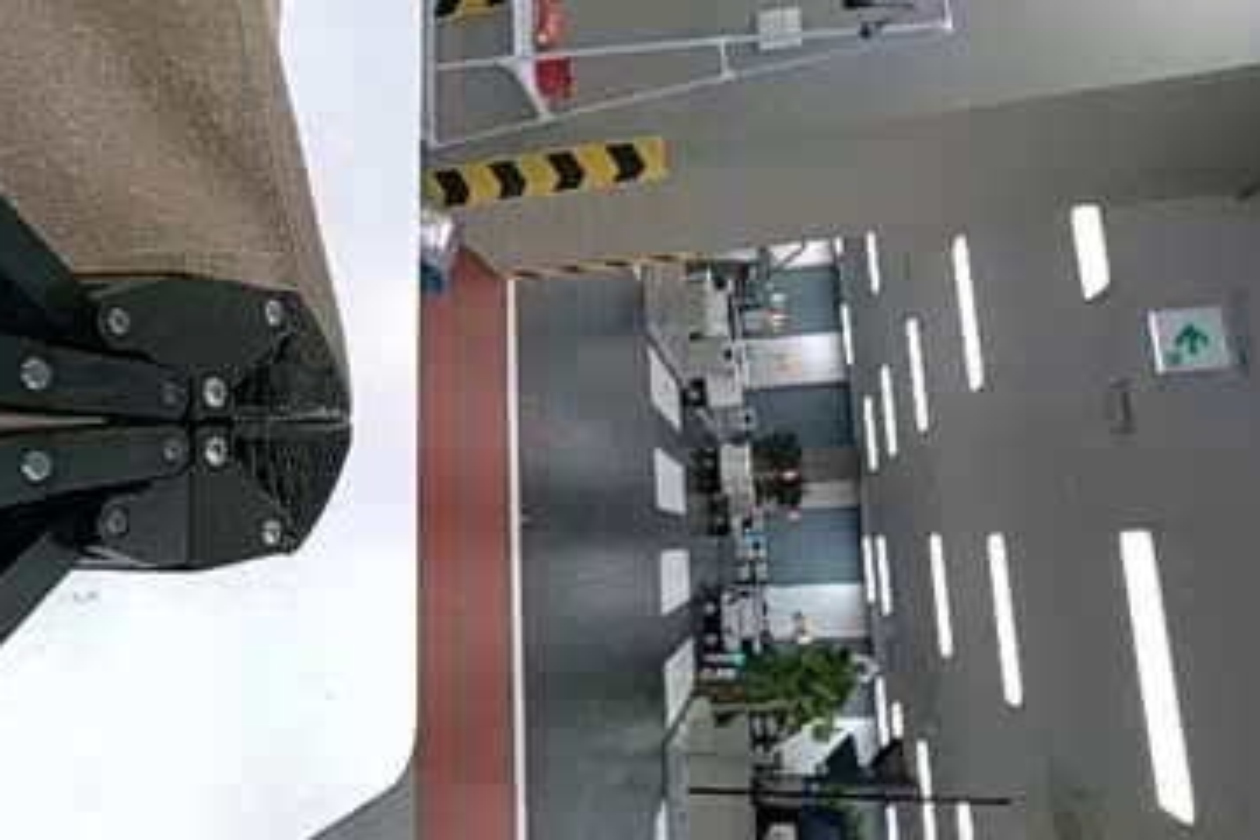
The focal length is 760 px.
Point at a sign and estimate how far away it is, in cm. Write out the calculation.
Position in the image: (1191, 341)
Edge pixels: (1188, 311), (1195, 373)
Apparent size = √((1195 - 1188)² + (373 - 311)²) = 62 px
Physical size ≈ 22.5 cm
Depth = focal length · physical size / apparent size = 760 · 22.5 / 62 = 275.8 cm
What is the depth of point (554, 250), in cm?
287.7
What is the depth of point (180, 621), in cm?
33.7
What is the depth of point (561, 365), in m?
4.213
